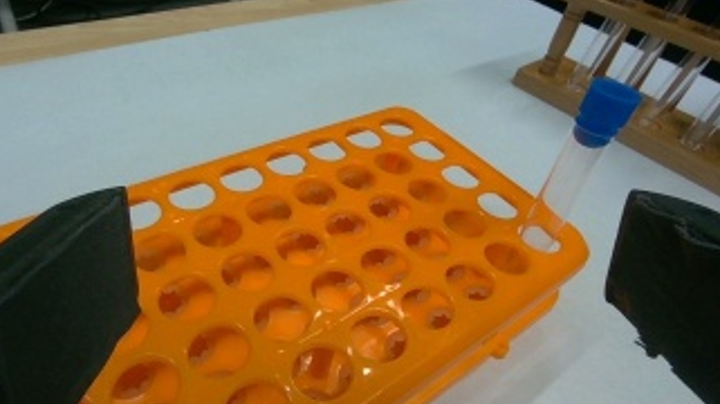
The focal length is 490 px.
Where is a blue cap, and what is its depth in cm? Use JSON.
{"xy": [611, 102], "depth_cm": 15.6}
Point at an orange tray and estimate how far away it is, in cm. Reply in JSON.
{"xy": [344, 277], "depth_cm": 17.8}
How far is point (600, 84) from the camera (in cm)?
16.4
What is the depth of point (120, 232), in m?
0.081
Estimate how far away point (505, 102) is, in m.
0.390
